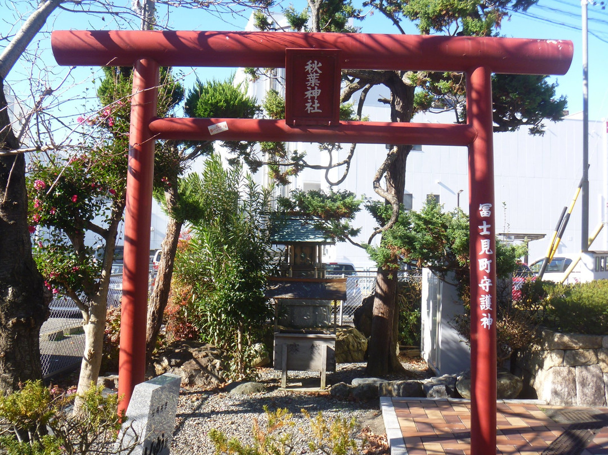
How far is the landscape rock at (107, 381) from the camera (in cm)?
675.4
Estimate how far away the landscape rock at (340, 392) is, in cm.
691.0
